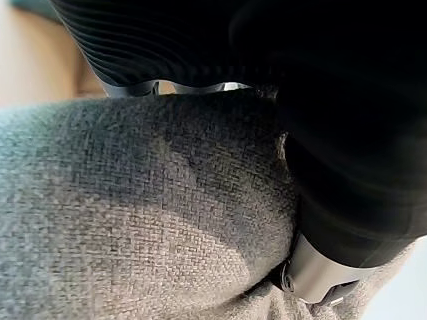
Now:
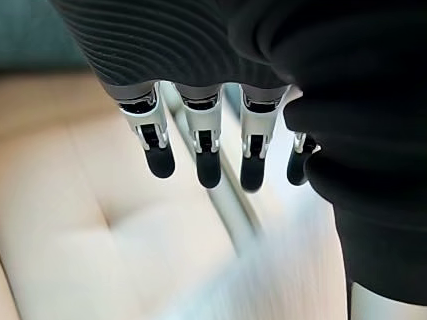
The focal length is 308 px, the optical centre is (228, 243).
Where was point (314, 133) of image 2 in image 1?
on the gripper
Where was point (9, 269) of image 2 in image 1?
hidden
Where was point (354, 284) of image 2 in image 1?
on the gripper
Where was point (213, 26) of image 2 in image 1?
on the gripper
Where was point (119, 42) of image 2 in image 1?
on the gripper
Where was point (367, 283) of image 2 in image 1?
on the gripper
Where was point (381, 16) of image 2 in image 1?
on the gripper
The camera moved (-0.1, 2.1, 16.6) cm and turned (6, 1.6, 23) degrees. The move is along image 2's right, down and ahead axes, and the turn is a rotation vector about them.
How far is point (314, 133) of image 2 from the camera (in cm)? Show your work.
In image 1: it moves with the camera, so can't triangulate
Depth: about 5.9 cm
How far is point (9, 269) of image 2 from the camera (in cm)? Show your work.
In image 1: hidden, so can't triangulate
Depth: about 45.3 cm
